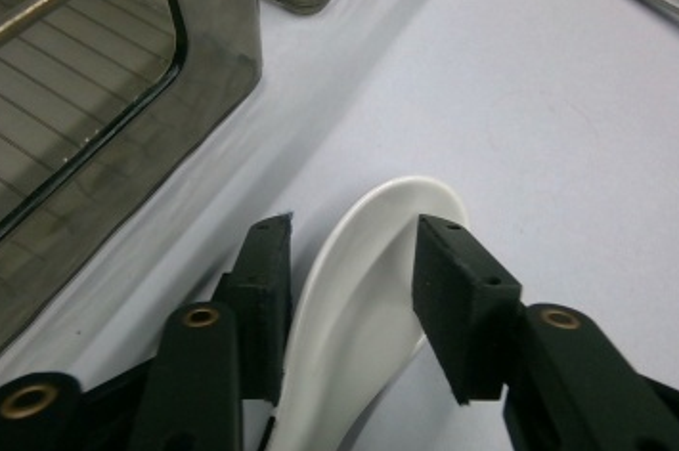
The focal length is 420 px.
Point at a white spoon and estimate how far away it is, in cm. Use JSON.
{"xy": [354, 335], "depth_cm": 9.3}
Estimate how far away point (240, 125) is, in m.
0.136
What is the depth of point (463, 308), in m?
0.072
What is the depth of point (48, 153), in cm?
12.5
